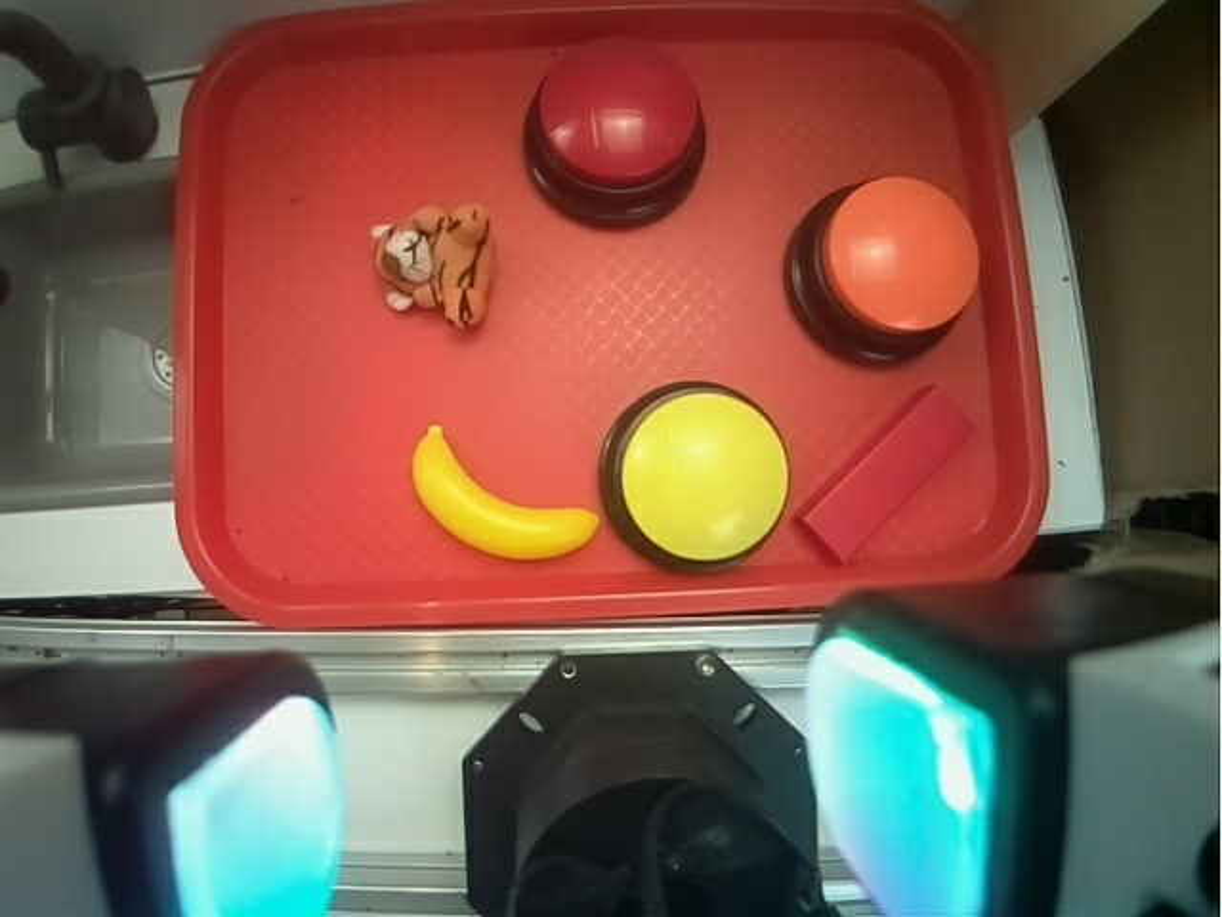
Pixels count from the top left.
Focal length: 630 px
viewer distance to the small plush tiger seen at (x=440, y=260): 269 millimeters
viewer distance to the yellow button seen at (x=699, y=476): 260 millimeters
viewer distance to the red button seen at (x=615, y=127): 266 millimeters
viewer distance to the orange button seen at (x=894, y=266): 263 millimeters
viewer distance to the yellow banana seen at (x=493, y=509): 278 millimeters
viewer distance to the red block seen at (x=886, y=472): 282 millimeters
